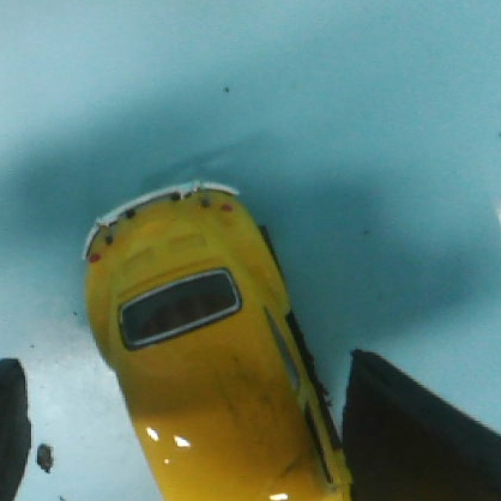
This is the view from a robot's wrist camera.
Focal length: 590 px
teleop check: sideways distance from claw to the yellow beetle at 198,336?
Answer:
right 0.004 m
